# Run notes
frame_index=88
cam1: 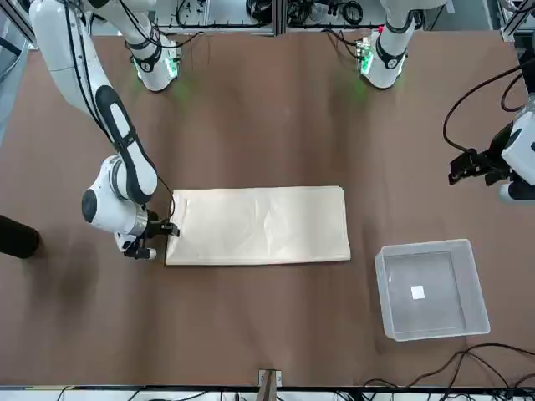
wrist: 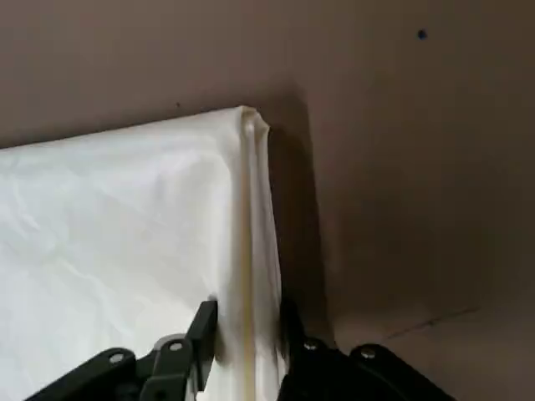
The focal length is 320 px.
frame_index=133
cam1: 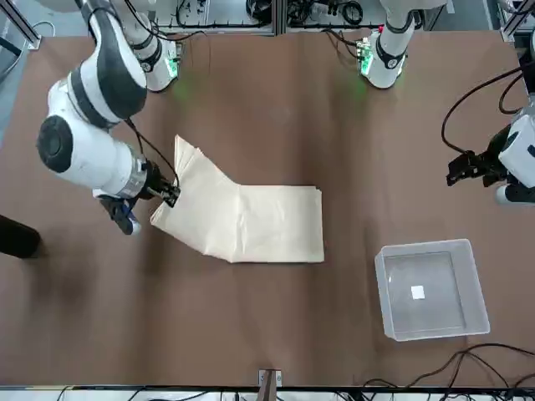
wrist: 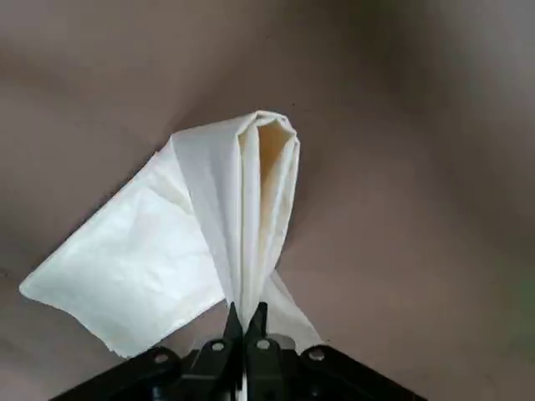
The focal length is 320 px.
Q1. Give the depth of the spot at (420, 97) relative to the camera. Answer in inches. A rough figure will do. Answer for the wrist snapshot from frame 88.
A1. That's 5 inches.

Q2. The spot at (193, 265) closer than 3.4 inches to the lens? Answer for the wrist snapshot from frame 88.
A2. No

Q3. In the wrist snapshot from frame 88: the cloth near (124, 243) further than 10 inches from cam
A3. No

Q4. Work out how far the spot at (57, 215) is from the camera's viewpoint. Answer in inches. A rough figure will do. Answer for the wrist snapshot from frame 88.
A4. Maybe 7 inches.

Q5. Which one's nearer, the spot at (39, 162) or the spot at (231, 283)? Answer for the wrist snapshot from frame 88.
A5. The spot at (231, 283), it seems.

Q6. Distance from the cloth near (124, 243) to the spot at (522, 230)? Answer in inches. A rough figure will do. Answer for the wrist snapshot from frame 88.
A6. Approximately 7 inches.

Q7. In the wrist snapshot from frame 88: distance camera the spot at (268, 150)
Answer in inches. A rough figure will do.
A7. Estimated at 5 inches.

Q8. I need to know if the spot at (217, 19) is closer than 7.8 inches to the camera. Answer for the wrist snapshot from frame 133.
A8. No

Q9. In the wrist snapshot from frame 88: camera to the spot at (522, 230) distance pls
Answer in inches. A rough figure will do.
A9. 4 inches from the camera.

